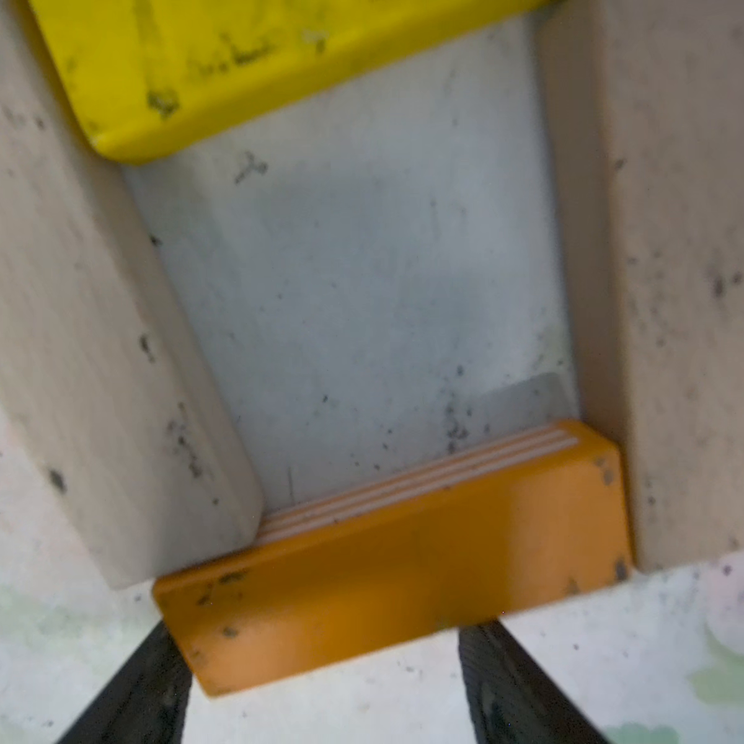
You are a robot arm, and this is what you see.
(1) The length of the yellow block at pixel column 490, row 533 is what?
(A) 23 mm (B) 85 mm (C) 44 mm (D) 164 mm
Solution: B
